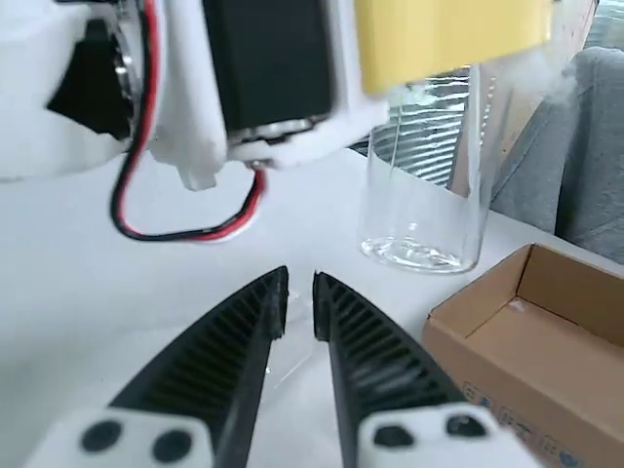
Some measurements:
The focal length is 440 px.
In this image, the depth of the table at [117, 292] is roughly 15 inches.
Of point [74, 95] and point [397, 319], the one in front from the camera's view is point [74, 95].
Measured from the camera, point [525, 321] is 13 inches away.
